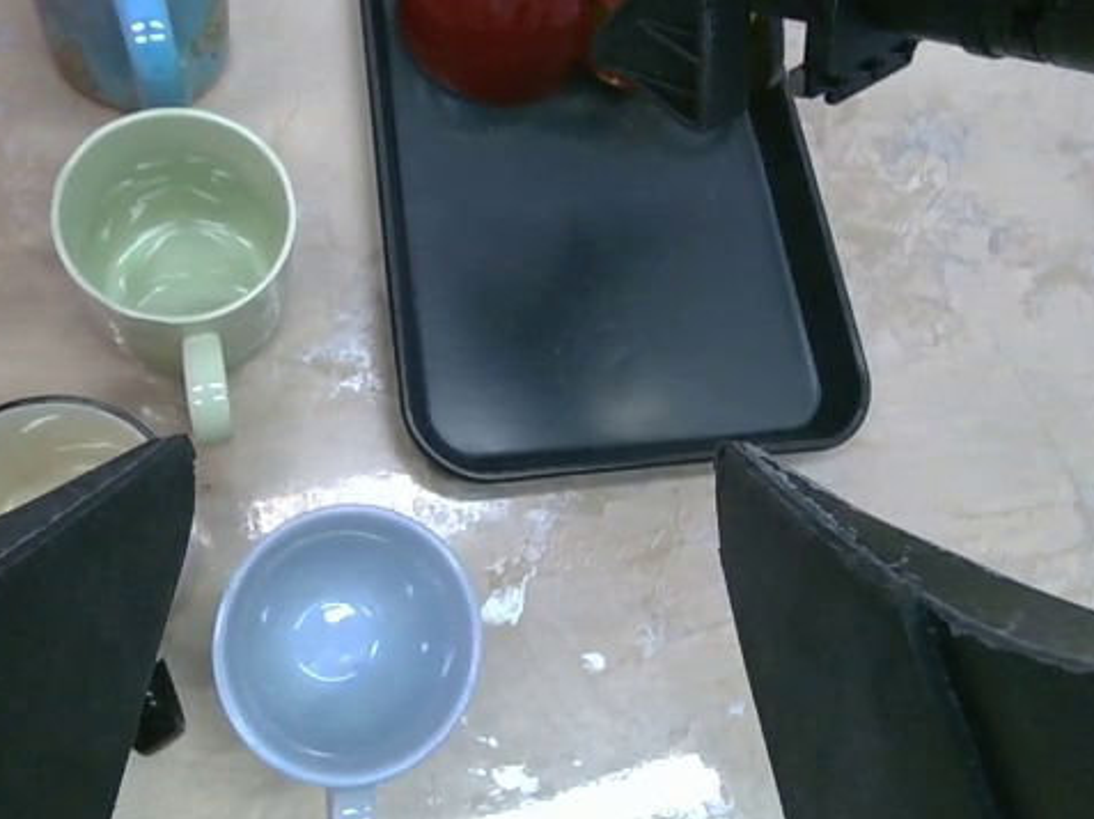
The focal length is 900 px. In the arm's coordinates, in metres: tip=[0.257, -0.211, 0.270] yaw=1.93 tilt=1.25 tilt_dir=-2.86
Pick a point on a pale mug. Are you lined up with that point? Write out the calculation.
Pale mug: pixel (345, 641)
Spot straight below the gripper: (347, 594)
Error right in the image ≈ 0.001 m
Error up in the image ≈ -0.017 m
Image right, in the arm's axes = (cos(yaw), sin(yaw)) = (cos(1.93), sin(1.93)) = (-0.352, 0.936)
Image up, in the arm's axes = (-sin(yaw), cos(yaw)) = (-0.936, -0.352)
Move = error right × image right + error up × image up = 0.001 × (-0.352, 0.936) + (-0.017) × (-0.936, -0.352) = (0.016, 0.007) m
Goal = tip + move = (0.257, -0.211) + (0.016, 0.007) = (0.273, -0.204) m
Length of the move = √(0.016² + 0.007²) = 0.017 m
Lined up (within 0.02 m)? 0.017 < 0.02, so yes
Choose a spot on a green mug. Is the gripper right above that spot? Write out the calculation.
Green mug: pixel (173, 205)
Spot straight below the gripper: (347, 594)
Error right in the image ≈ -0.085 m
Error up in the image ≈ 0.161 m
Image right, in the arm's axes = (cos(yaw), sin(yaw)) = (cos(1.93), sin(1.93)) = (-0.352, 0.936)
Image up, in the arm's axes = (-sin(yaw), cos(yaw)) = (-0.936, -0.352)
Move = error right × image right + error up × image up = -0.085 × (-0.352, 0.936) + 0.161 × (-0.936, -0.352) = (-0.121, -0.136) m
Goal = tip + move = (0.257, -0.211) + (-0.121, -0.136) = (0.136, -0.347) m
Length of the move = √((-0.121)² + (-0.136)²) = 0.182 m
Lined up (within 0.02 m)? 0.182 ≥ 0.02, so no
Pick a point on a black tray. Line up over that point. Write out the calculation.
Black tray: pixel (615, 281)
Spot straight below the gripper: (347, 594)
Error right in the image ≈ 0.131 m
Error up in the image ≈ 0.161 m
Image right, in the arm's axes = (cos(yaw), sin(yaw)) = (cos(1.93), sin(1.93)) = (-0.352, 0.936)
Image up, in the arm's axes = (-sin(yaw), cos(yaw)) = (-0.936, -0.352)
Move = error right × image right + error up × image up = 0.131 × (-0.352, 0.936) + 0.161 × (-0.936, -0.352) = (-0.197, 0.066) m
Goal = tip + move = (0.257, -0.211) + (-0.197, 0.066) = (0.060, -0.145) m
Length of the move = √((-0.197)² + 0.066²) = 0.208 m
Lined up before moving (within 0.02 m)? 0.208 ≥ 0.02, so no
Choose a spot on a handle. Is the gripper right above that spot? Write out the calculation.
Handle: pixel (143, 10)
Spot straight below the gripper: (347, 594)
Error right in the image ≈ -0.095 m
Error up in the image ≈ 0.203 m
Image right, in the arm's axes = (cos(yaw), sin(yaw)) = (cos(1.93), sin(1.93)) = (-0.352, 0.936)
Image up, in the arm's axes = (-sin(yaw), cos(yaw)) = (-0.936, -0.352)
Move = error right × image right + error up × image up = -0.095 × (-0.352, 0.936) + 0.203 × (-0.936, -0.352) = (-0.157, -0.160) m
Goal = tip + move = (0.257, -0.211) + (-0.157, -0.160) = (0.100, -0.371) m
Length of the move = √((-0.157)² + (-0.160)²) = 0.224 m
Lined up (within 0.02 m)? 0.224 ≥ 0.02, so no
